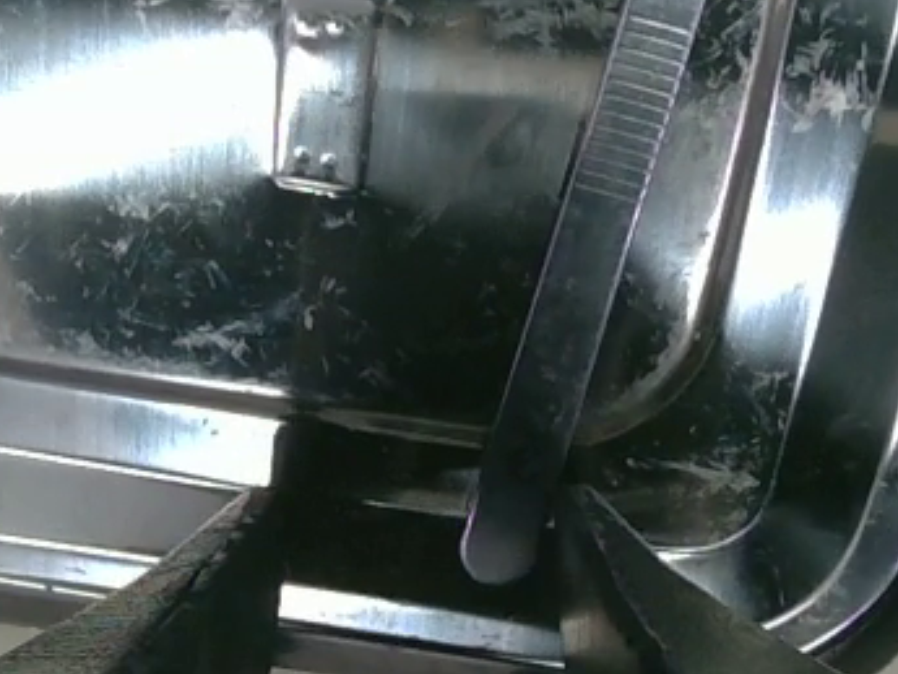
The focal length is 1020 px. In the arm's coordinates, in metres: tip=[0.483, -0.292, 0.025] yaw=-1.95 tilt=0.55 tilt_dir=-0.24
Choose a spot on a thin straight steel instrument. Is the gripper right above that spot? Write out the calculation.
Thin straight steel instrument: pixel (527, 448)
Going straight down, the gripper lands at: (421, 495)
Offset right in the image: about 0.015 m
Offset up in the image: about 0.010 m
Image right, in the arm's axes = (cos(yaw), sin(yaw)) = (cos(-1.95), sin(-1.95)) = (-0.370, -0.929)
Image up, in the arm's axes = (-sin(yaw), cos(yaw)) = (0.929, -0.370)
Move = offset right * image right + offset up * image up = 0.015 * (-0.370, -0.929) + 0.010 * (0.929, -0.370) = (0.004, -0.018) m
Target = tip + move = (0.483, -0.292) + (0.004, -0.018) = (0.487, -0.310) m
Length of the move = sqrt(0.004^2 + (-0.018)^2) = 0.018 m
Lined up (within 0.02 m)? 0.018 < 0.02, so yes
